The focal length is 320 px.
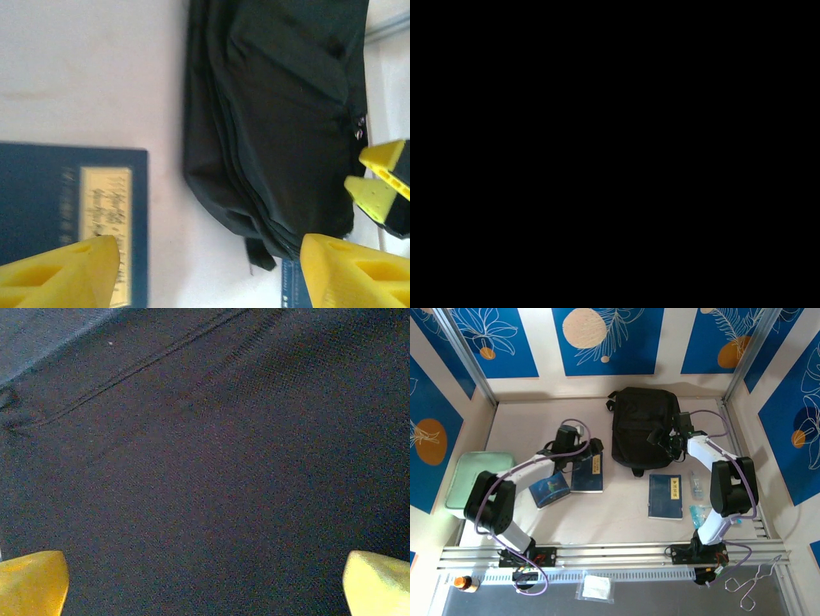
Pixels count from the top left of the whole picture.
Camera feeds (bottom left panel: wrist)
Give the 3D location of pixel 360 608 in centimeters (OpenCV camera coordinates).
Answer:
(4.3, 4.0, 8.7)

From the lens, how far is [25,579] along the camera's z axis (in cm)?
7.5

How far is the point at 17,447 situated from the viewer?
0.212 m

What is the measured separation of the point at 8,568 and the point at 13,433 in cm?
16.1

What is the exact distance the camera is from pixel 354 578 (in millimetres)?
90

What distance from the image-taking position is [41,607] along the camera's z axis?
0.082m

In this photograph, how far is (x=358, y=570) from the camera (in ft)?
0.289

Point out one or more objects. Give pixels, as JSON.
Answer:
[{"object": "student bag", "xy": [212, 423]}]

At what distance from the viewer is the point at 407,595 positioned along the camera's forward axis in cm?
6.8

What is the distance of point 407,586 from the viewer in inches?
2.79

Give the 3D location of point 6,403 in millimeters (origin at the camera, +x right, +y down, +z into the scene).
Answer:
(-126, -37, 197)

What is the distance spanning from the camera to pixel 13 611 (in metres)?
0.070

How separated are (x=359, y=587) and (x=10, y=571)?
3.65 inches
